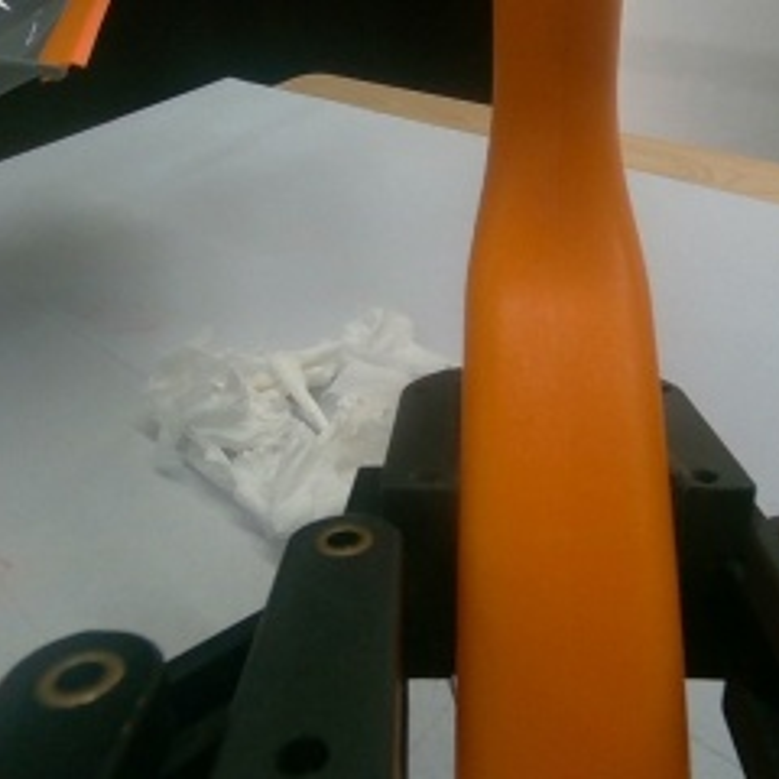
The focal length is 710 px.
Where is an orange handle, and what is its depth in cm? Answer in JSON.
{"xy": [572, 644], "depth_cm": 6.7}
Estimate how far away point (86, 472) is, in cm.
27.3
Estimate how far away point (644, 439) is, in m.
0.076
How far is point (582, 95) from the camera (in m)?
0.091
